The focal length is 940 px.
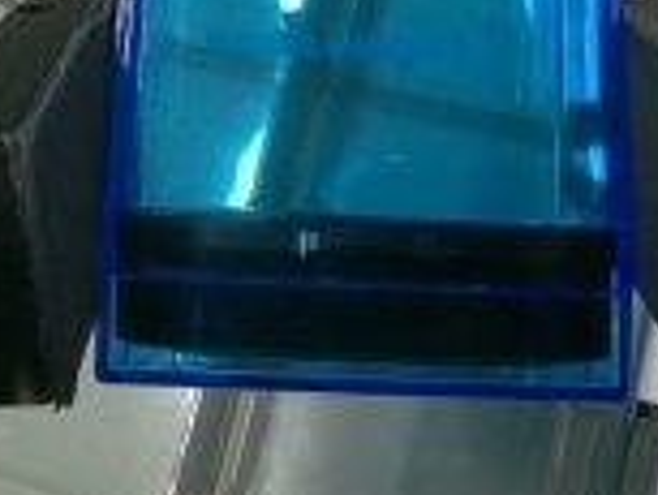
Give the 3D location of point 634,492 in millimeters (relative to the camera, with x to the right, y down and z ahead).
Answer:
(48, 38, 154)

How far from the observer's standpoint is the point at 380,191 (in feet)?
0.307

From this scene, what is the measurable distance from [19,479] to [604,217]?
0.145m

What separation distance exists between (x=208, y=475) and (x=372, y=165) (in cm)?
11.4

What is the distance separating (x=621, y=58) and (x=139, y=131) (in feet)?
0.166

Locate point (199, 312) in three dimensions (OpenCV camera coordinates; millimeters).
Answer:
(-13, 6, 94)

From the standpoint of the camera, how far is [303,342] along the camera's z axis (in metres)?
0.094

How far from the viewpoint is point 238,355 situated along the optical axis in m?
0.095

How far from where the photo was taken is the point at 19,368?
3.26 inches

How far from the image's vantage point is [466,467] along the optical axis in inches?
7.34

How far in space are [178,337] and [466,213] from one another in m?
0.031

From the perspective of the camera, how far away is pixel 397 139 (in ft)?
0.308

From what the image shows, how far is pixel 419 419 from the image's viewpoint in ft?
0.617

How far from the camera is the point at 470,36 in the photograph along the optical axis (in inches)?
3.70

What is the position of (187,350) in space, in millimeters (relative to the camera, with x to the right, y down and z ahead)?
(-14, 10, 95)

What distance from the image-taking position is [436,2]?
0.094 metres
